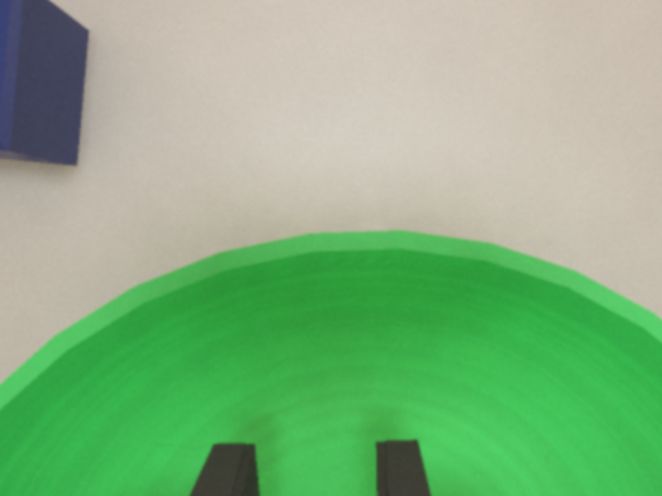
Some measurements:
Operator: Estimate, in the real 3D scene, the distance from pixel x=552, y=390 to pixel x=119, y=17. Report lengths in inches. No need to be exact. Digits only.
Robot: 5
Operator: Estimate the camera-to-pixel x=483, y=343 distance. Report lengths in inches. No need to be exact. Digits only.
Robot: 5
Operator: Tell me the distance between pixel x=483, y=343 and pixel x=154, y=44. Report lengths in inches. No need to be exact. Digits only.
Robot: 4
